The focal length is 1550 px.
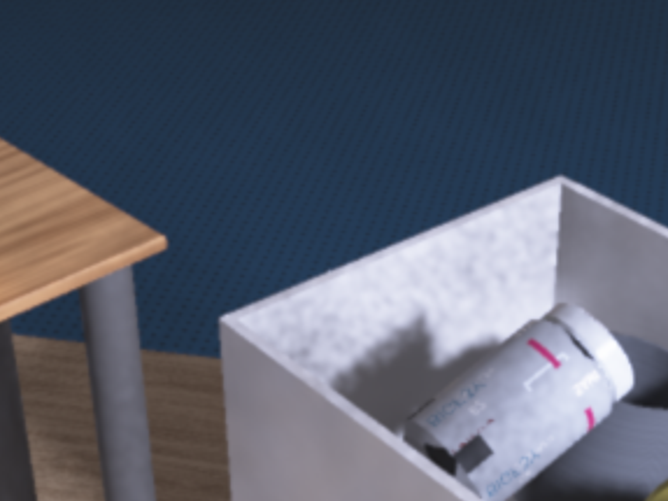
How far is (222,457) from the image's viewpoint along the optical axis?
1.096 m

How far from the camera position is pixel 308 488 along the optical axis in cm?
82.8

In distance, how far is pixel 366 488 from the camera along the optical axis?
77.8 centimetres

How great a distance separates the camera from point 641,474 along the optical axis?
0.858m

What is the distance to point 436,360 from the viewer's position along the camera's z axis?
96.7 cm

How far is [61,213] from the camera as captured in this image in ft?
2.616

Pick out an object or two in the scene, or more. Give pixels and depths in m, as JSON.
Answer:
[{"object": "jar", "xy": [522, 404], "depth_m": 0.783}]
